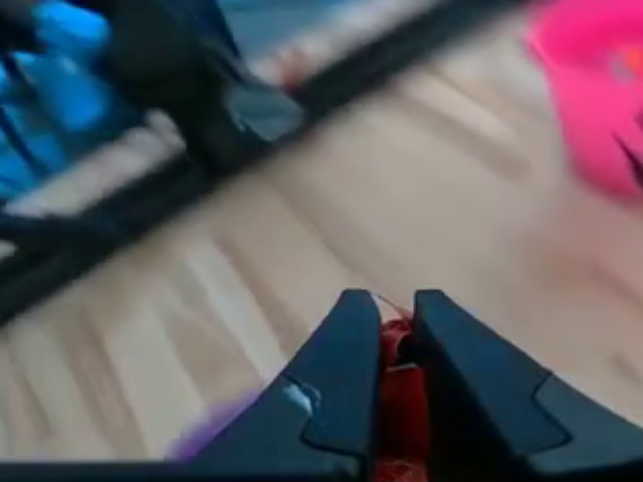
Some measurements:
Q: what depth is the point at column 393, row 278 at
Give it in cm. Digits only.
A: 48.5
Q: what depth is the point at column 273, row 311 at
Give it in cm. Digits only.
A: 50.0
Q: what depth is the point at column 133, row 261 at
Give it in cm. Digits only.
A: 59.8
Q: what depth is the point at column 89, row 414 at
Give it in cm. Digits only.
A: 48.8
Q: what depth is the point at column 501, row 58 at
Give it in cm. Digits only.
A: 63.5
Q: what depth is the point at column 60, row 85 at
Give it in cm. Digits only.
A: 267.5
